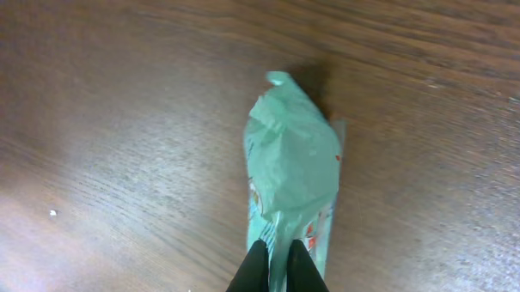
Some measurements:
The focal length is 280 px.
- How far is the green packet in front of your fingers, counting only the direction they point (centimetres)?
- 2.7cm.
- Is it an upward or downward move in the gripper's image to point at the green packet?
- Up.
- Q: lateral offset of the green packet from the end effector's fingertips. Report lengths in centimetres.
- 0.8cm right.
